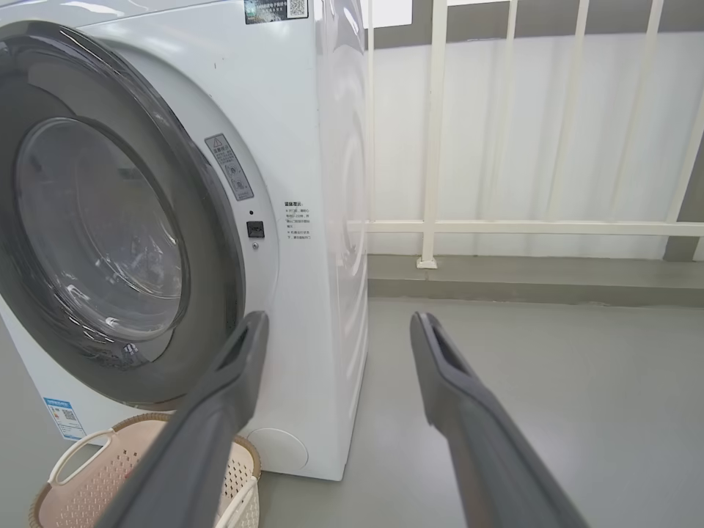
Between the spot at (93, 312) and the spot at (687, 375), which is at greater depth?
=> The spot at (687, 375).
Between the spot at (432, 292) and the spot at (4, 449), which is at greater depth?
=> The spot at (432, 292).
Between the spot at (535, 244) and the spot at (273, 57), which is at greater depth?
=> The spot at (535, 244).
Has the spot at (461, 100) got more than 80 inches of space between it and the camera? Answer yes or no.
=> No.
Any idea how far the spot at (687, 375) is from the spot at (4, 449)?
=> ~60.0 inches.
